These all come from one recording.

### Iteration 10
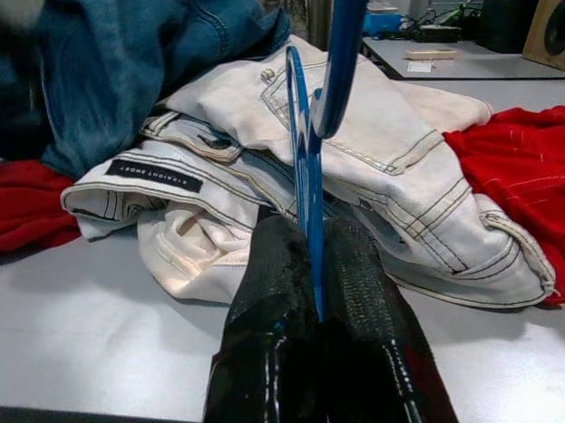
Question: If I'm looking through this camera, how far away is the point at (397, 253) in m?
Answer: 0.208

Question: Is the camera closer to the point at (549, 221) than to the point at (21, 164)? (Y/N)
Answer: Y

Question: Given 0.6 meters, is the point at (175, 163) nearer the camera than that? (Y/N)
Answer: Y

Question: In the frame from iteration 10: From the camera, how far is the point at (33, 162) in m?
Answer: 0.277


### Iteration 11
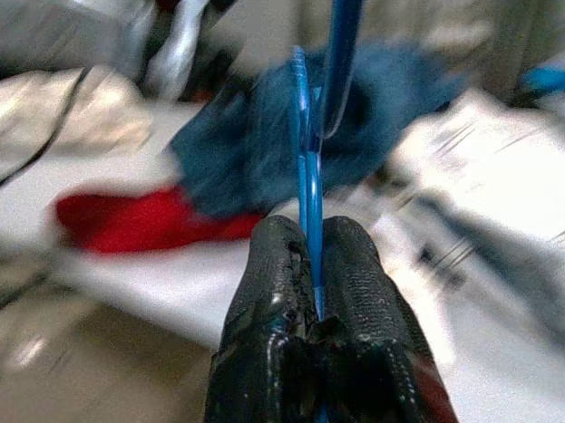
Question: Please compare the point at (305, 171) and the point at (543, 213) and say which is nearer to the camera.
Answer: point at (305, 171)

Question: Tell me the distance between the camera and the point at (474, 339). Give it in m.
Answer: 0.226

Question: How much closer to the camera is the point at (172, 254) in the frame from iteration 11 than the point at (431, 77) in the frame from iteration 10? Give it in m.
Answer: 0.424

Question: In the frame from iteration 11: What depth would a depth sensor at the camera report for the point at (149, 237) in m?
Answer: 0.322

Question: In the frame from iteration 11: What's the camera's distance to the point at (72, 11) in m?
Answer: 0.240

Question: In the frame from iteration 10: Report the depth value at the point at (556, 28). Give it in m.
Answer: 0.779

